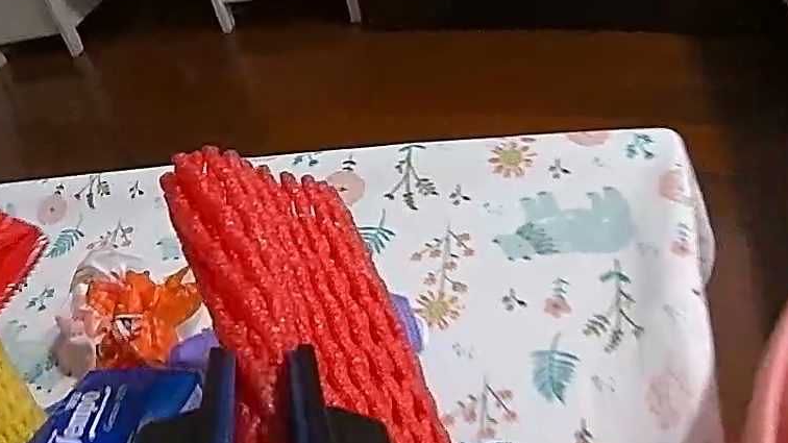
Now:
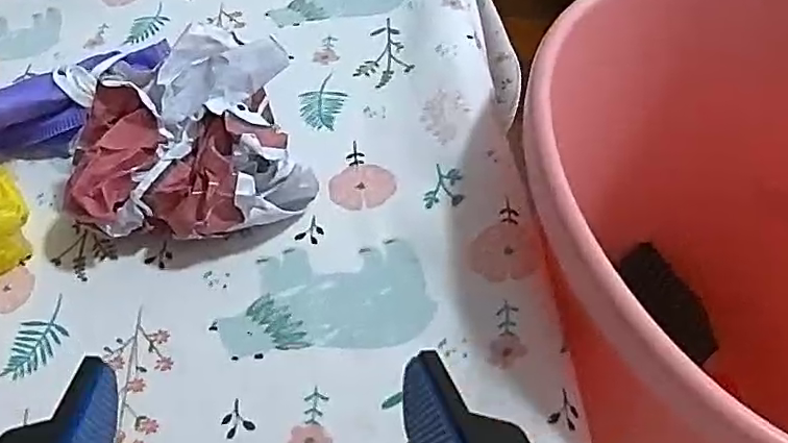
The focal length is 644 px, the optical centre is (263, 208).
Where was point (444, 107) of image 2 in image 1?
[669, 388]
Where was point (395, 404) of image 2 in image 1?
out of view
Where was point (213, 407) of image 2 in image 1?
out of view
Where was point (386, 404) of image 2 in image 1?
out of view
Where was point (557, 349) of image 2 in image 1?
out of view
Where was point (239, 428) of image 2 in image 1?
out of view
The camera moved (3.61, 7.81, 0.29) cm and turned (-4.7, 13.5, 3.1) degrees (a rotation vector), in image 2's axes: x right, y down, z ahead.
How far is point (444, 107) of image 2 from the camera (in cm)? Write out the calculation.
In image 1: (669, 388)
Lens distortion: too large to triangulate
Depth ≈ 22.7 cm
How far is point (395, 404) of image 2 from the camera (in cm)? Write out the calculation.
In image 1: out of view, so can't triangulate
Depth ≈ 16.4 cm
